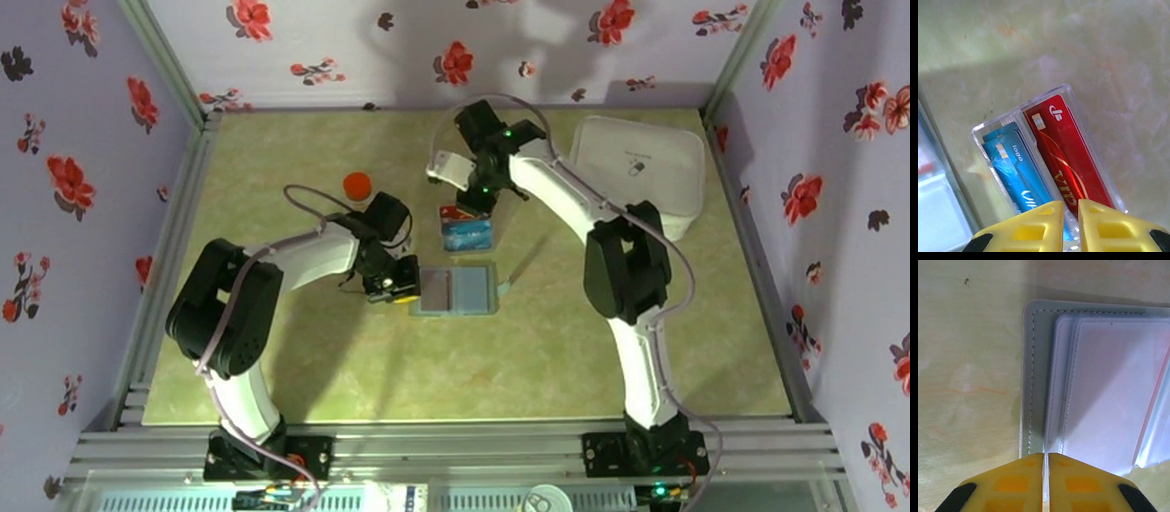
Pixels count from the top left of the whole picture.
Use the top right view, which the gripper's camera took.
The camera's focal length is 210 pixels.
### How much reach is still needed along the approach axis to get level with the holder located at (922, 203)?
2.2 in

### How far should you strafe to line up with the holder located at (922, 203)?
4.7 in left

